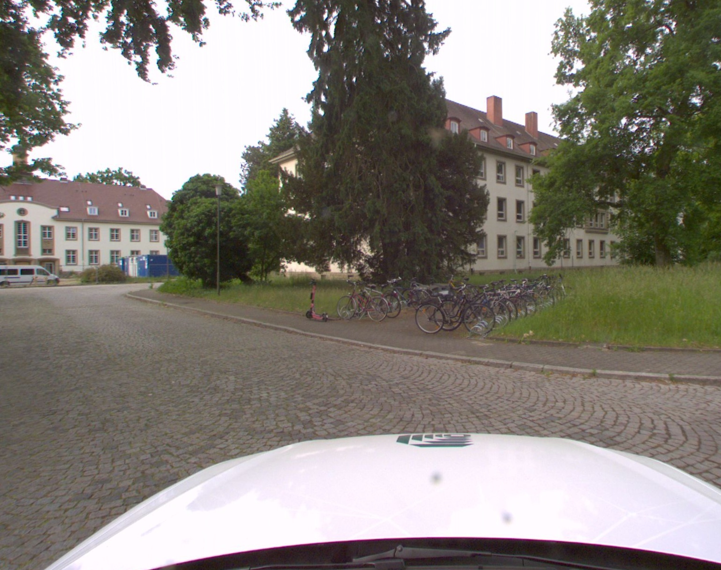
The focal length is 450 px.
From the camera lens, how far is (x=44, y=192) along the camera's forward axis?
274ft

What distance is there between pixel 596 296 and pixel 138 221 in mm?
89372

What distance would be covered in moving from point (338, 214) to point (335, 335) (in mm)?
8655

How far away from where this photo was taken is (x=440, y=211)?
2282 centimetres

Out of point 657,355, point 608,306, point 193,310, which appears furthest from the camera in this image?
point 193,310

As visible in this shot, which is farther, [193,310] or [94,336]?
[193,310]

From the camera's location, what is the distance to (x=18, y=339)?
1270 cm

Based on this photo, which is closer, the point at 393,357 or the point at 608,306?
the point at 393,357

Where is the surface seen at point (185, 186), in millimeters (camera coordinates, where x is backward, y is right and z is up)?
(-27138, -9571, 5576)

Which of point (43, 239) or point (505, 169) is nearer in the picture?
point (505, 169)

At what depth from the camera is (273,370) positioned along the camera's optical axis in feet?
24.2

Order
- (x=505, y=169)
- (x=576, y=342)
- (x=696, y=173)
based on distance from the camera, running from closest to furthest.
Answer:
1. (x=576, y=342)
2. (x=696, y=173)
3. (x=505, y=169)

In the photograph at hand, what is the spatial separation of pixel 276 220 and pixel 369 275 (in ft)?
21.9

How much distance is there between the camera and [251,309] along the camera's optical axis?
1856 centimetres

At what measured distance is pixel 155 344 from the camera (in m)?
10.6

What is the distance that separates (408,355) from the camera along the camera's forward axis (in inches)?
333

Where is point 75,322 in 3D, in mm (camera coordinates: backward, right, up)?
(-15804, -8697, -1109)

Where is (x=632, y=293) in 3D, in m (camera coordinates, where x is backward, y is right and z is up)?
(-8.92, 5.81, -0.20)

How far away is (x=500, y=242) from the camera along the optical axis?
42307 millimetres

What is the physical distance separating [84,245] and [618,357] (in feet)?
295

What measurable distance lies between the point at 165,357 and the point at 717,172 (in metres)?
26.0

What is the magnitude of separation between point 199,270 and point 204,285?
272cm

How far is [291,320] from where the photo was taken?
569 inches
